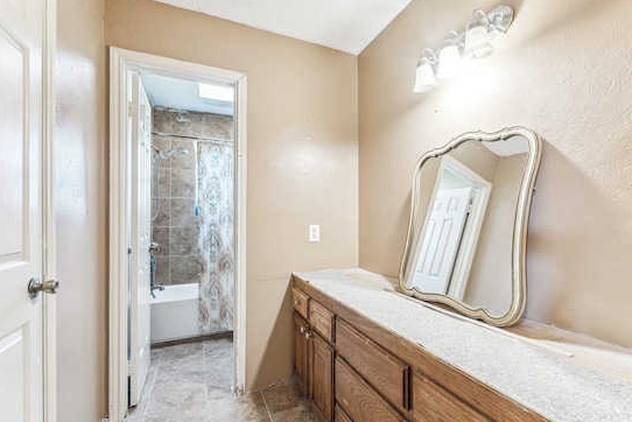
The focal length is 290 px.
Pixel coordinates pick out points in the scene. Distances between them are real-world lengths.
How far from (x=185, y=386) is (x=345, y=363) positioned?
143cm

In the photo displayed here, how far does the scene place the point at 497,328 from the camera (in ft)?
3.27

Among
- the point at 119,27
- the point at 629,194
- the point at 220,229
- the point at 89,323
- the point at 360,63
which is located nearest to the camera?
the point at 629,194

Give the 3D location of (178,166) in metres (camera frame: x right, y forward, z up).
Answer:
(-1.61, 3.59, 0.52)

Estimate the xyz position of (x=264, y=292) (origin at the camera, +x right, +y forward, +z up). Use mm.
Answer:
(-349, 2010, -564)

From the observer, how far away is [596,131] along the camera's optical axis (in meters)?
0.90

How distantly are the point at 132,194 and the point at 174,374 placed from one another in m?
1.40

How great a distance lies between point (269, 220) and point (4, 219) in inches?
51.2

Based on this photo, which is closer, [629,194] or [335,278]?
[629,194]

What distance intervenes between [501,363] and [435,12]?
67.4 inches

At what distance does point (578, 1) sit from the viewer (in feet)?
3.16

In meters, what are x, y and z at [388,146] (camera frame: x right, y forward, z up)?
(0.50, 1.94, 0.43)

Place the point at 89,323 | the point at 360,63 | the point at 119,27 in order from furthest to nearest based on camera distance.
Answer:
the point at 360,63, the point at 119,27, the point at 89,323

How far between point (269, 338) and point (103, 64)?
76.3 inches

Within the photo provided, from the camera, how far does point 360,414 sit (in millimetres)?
1149

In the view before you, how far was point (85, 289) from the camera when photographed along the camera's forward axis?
1465mm

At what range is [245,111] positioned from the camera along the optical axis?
1994 mm

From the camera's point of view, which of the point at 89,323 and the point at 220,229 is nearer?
the point at 89,323

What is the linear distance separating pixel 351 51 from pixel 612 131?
1.85 m

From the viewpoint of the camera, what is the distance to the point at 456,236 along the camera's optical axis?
132 centimetres

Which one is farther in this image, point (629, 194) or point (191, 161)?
point (191, 161)

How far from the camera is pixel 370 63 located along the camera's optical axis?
2173 millimetres

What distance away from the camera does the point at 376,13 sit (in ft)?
6.14
